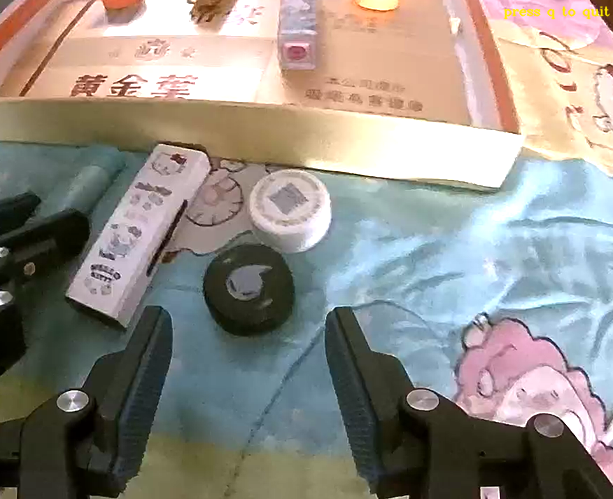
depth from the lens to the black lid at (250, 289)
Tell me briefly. 13.6 cm or so.
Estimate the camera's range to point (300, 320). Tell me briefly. Estimated at 14.1 cm.
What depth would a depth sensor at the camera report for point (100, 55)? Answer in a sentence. That's 21.9 cm.
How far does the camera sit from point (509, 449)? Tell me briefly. 7.3 cm.
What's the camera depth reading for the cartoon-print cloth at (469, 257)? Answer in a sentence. It's 15.1 cm away.
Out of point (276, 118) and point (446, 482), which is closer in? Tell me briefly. point (446, 482)
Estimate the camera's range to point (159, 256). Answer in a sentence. That's 15.1 cm.
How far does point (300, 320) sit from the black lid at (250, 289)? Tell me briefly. ~2.0 cm
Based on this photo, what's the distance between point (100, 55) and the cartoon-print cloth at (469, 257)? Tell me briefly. About 22.8 cm apart.
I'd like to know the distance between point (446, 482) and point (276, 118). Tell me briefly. 13.0 cm
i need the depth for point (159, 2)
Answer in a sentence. It's 24.5 cm away.
